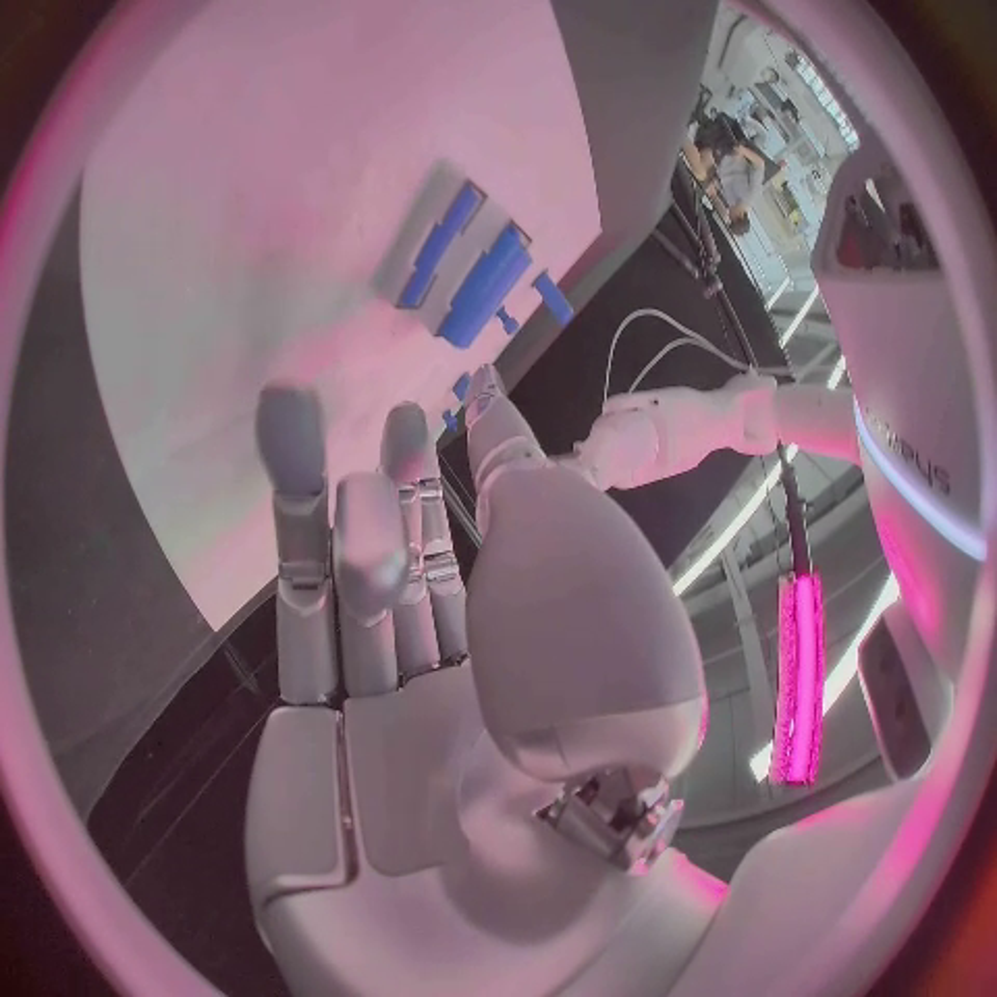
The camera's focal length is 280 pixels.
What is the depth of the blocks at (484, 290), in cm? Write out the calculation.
Physical size ≈ 6.3 cm
Edges: (448, 342), (523, 235)
Size in the image = √((523 − 448)² + (342 − 235)²) = 131 px
Distance from the camera = focal length × physical size ÷ size in the image = 280 × 6.3 ÷ 131 = 13.5 cm
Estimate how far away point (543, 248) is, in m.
0.195
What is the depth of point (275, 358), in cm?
8.8
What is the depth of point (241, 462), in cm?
10.6
